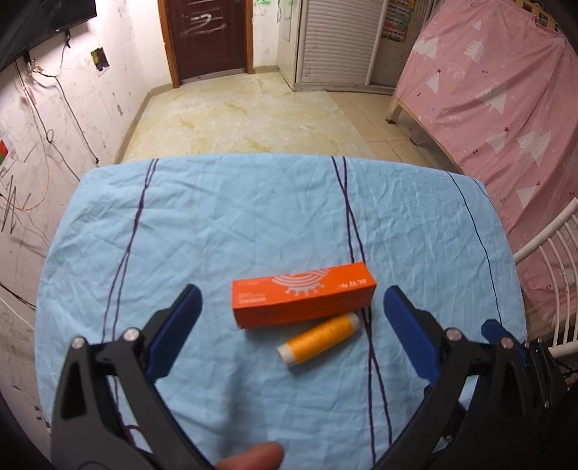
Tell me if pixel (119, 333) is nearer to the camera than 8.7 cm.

No.

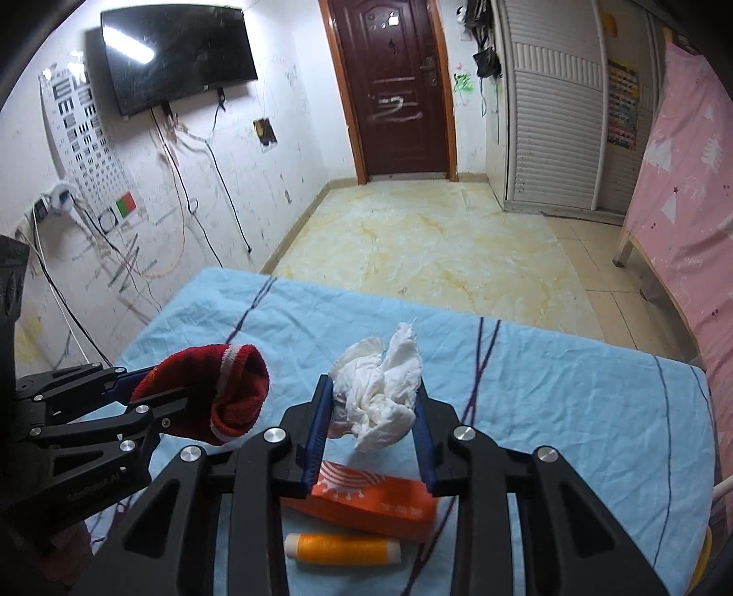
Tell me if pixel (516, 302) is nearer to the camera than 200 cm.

Yes.

